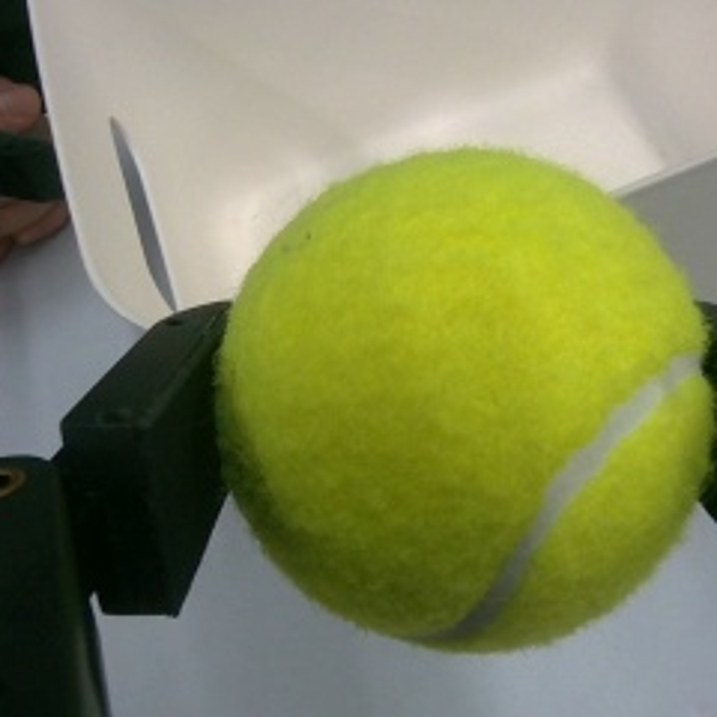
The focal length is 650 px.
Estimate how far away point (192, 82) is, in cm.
28.5
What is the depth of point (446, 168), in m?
0.081
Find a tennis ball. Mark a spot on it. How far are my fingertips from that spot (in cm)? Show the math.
Where the fingertips would meet: pixel (456, 396), depth ≈ 11.2 cm
Tennis ball: pixel (467, 395), depth ≈ 6.7 cm
Forward = object depth − fingertip depth = 6.7 − 11.2 = -4.5 cm
Right of the fingertips ≈ -0.2 cm
Down from the fingertips ≈ -0.3 cm
Distance = √(forward² + right² + down²) = √((-4.5)² + (-0.2)² + (-0.3)²) = 4.5 cm
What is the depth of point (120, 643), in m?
0.258
